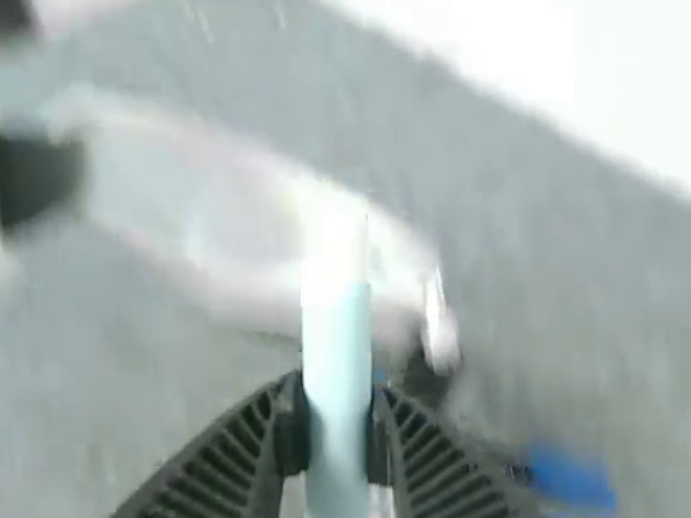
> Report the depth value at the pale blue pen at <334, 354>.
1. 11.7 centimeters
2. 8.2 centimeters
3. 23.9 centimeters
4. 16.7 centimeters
1.
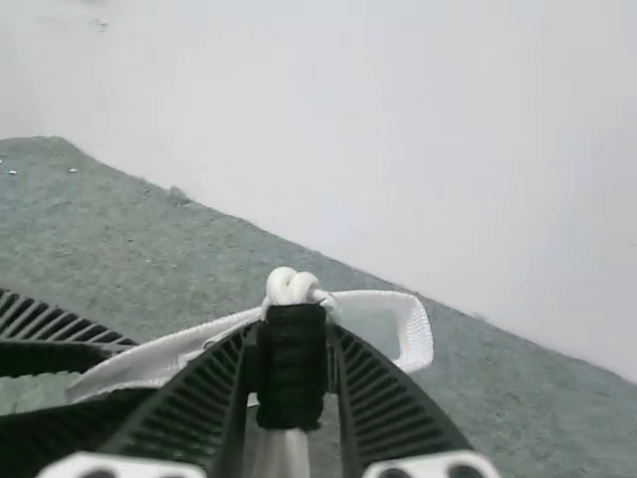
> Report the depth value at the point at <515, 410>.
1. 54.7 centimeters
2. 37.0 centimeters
2.
